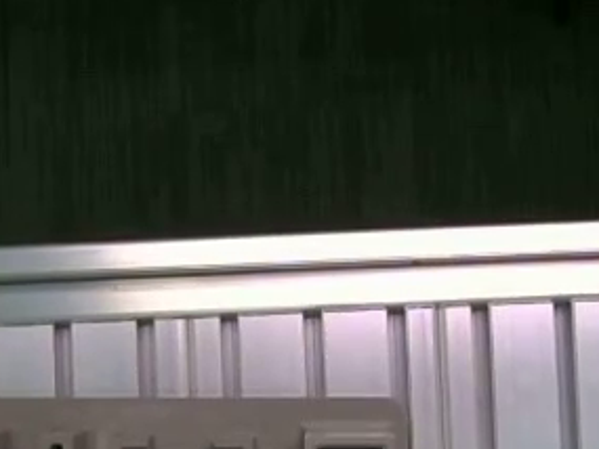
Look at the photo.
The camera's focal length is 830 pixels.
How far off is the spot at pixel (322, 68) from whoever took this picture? 4.2 feet
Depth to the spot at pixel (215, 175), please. 4.1 feet
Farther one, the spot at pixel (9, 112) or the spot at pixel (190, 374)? the spot at pixel (9, 112)
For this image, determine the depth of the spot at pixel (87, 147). 4.1 feet
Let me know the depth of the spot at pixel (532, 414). 1.3 feet
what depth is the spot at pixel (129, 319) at 1.3 feet
